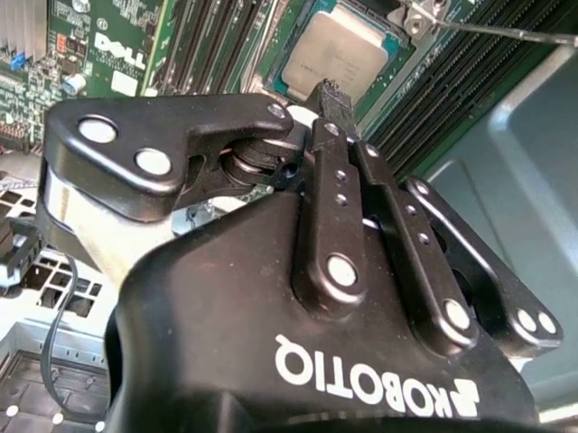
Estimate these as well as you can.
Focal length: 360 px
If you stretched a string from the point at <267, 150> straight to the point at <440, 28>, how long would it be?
12.4 centimeters.
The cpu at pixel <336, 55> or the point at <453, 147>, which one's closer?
The cpu at pixel <336, 55>.
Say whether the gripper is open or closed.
The gripper looks closed, with its fingertips brought together.
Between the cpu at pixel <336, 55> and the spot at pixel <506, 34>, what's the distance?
7.3 centimeters.
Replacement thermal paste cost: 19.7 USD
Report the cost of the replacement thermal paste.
19.7 USD
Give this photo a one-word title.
Robotics
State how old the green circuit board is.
Can't tell from the photo.
